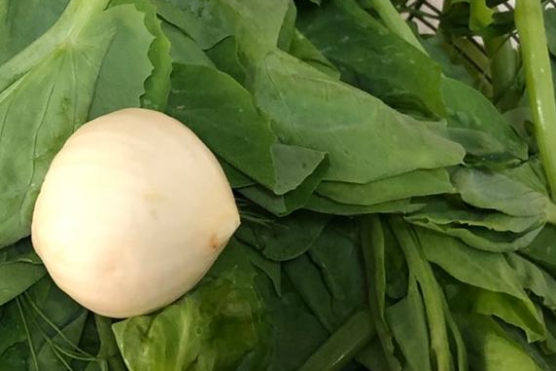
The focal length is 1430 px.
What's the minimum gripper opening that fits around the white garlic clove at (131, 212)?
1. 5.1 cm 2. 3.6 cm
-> 2.
